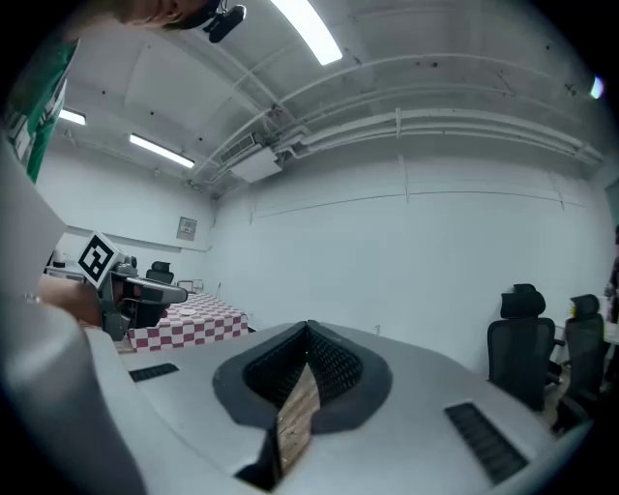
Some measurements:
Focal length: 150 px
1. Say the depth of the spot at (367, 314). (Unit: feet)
4.7
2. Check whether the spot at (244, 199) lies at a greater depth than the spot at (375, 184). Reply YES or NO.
YES
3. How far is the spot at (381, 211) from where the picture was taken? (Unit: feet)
4.9
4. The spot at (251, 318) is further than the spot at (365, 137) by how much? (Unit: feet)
3.1
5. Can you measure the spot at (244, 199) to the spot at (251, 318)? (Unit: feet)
7.7
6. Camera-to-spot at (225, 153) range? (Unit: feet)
6.2
